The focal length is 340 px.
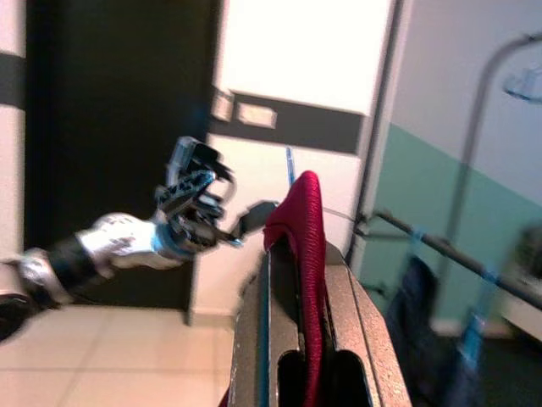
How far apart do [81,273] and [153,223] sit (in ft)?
0.328

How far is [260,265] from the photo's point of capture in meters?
0.078

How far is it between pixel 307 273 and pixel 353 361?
0.062ft

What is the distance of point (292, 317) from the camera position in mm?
67

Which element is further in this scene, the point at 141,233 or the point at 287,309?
the point at 141,233

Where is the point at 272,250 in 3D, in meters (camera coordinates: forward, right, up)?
(0.083, 0.001, -0.012)

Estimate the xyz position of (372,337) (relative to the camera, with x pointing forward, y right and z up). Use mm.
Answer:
(66, 20, -27)

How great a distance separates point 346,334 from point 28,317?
16.73 inches

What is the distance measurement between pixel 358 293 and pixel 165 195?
0.302m

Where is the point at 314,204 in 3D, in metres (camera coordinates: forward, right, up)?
(0.083, 0.011, -0.001)

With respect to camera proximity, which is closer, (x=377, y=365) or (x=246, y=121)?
(x=377, y=365)

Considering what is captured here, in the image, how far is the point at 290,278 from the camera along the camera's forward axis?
74 mm

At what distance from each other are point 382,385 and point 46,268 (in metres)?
0.417

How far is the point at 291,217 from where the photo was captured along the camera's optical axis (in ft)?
0.273

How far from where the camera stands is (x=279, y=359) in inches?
2.35

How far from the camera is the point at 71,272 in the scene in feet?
1.271

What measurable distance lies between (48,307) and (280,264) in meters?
0.413

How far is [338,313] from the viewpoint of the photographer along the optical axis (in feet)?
0.227

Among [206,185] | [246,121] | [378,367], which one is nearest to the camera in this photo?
[378,367]

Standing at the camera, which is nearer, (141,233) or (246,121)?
(141,233)

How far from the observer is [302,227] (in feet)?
0.257

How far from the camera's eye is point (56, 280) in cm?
38.0

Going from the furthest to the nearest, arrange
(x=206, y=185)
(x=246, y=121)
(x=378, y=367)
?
(x=246, y=121) → (x=206, y=185) → (x=378, y=367)
